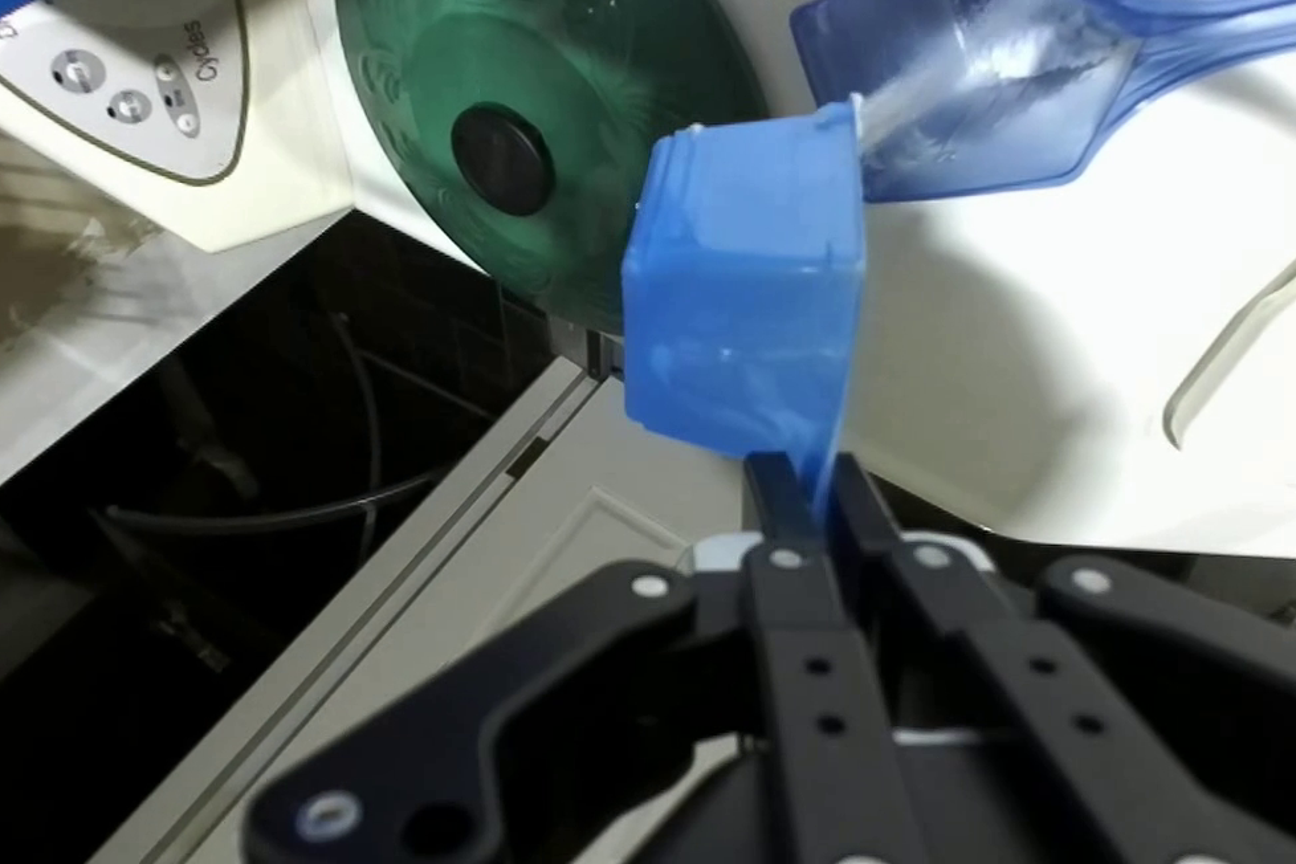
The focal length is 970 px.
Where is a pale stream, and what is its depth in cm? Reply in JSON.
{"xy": [905, 97], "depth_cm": 26.6}
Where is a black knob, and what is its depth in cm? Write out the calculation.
Location: (504, 158)
Edge pixels: (460, 114), (548, 202)
Size in pixels = √((548 − 460)² + (202 − 114)²) = 124 px
True size ≈ 5.4 cm
Distance = focal length × true size / size in pixels = 970 × 5.4 / 124 = 42.2 cm
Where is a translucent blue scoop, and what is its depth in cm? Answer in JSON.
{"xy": [746, 268], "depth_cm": 15.6}
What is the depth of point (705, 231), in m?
0.163
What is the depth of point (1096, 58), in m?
0.232
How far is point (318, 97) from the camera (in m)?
0.516
